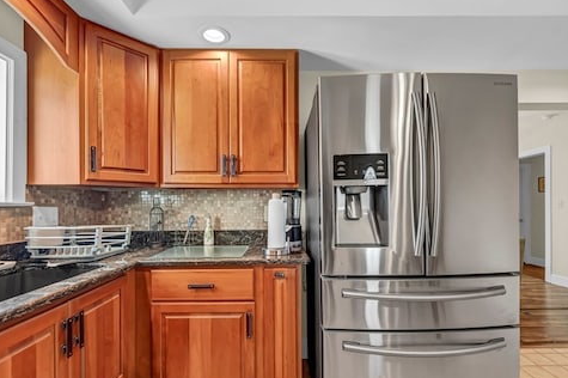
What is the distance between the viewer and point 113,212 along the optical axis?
2.45m

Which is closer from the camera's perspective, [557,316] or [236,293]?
[236,293]

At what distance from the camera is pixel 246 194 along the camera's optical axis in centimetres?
250

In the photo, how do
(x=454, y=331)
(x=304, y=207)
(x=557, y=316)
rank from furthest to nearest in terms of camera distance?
1. (x=557, y=316)
2. (x=304, y=207)
3. (x=454, y=331)

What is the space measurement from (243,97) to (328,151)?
829 millimetres

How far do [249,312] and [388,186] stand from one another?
3.25 feet

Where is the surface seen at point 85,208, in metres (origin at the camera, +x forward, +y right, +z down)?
(2.27, -1.32, 0.14)

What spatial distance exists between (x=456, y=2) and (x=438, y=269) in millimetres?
1389

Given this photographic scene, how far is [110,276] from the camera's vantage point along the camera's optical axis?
1.55 meters

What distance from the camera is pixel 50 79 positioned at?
6.35 ft

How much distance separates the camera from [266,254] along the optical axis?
6.49 feet

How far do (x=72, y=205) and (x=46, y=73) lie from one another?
0.78 m

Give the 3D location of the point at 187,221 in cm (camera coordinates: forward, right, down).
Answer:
(249, -71, 25)

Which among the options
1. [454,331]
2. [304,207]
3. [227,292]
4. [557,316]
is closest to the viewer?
[454,331]

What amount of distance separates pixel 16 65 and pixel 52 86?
0.19 metres

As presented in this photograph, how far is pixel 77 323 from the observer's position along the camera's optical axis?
1.33m

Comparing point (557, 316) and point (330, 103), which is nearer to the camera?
point (330, 103)

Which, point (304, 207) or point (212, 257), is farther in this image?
point (304, 207)

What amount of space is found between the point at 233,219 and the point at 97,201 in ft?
3.14

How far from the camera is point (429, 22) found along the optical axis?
190cm

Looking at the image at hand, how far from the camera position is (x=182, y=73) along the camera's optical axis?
2199 mm

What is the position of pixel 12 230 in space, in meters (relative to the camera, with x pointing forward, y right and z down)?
(1.77, -1.42, 0.22)

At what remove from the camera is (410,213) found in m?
1.55
